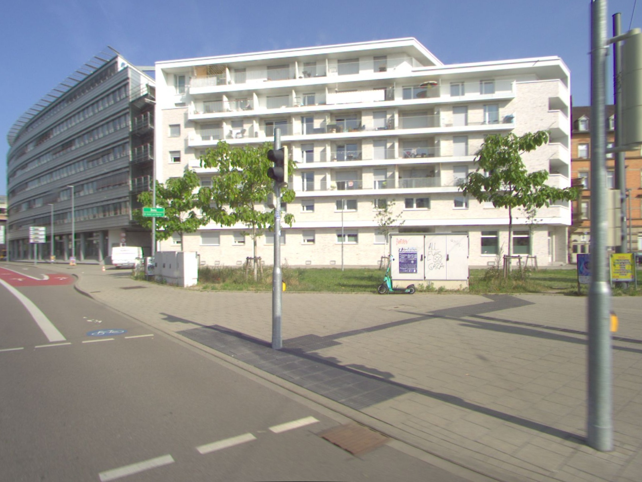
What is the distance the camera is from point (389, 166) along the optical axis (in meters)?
39.4

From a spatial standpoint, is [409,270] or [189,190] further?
[189,190]

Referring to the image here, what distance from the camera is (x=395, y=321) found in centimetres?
839

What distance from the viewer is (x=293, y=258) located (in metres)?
40.8

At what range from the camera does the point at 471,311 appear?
9.54m

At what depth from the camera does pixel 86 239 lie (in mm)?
53508

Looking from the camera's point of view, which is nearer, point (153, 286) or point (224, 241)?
point (153, 286)

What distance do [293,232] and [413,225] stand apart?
12007mm

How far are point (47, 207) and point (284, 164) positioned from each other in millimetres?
62411

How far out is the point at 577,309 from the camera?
32.9ft

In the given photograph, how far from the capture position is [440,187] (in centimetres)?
3829

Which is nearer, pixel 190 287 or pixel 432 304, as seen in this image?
pixel 432 304

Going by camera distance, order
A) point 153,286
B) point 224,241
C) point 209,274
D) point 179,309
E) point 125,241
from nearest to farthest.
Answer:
1. point 179,309
2. point 153,286
3. point 209,274
4. point 224,241
5. point 125,241

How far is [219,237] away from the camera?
42.0m

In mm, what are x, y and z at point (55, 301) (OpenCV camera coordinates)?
(-8582, 1862, 12228)

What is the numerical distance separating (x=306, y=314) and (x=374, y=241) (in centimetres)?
3145

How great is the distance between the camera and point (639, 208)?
50971mm

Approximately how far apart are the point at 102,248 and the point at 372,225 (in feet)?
114

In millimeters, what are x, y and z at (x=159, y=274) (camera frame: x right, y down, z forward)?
(-7328, 1474, 17414)

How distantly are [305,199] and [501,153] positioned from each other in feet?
87.7

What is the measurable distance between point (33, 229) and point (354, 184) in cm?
4674

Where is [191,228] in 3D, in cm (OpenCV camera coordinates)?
(-740, -68, 2221)

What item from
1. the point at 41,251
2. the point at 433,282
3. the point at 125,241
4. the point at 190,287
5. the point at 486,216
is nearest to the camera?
the point at 433,282
